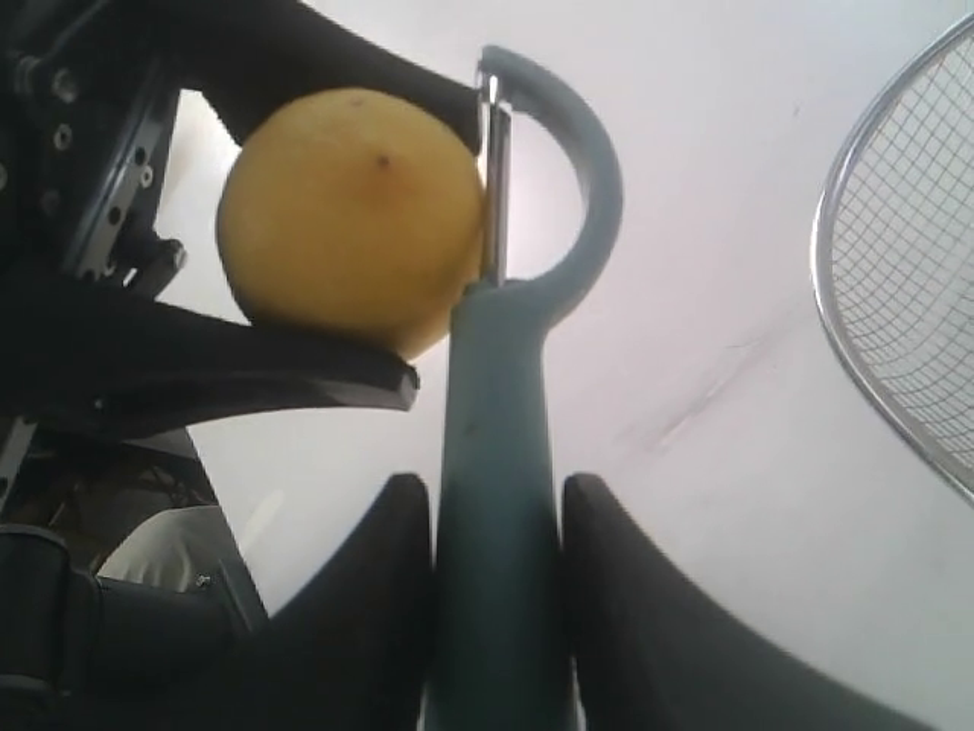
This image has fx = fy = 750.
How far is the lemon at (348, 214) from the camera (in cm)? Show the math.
Physical span: about 5.1 cm
Edge pixels: (226, 185), (482, 247)
Span in pixels = sqrt((482 - 226)^2 + (247 - 185)^2) = 263 px
Depth = focal length * physical span / span in pixels = 750 * 5.1 / 263 = 14.5 cm
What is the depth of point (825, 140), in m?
0.359
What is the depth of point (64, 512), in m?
1.752
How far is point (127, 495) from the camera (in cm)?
172.0
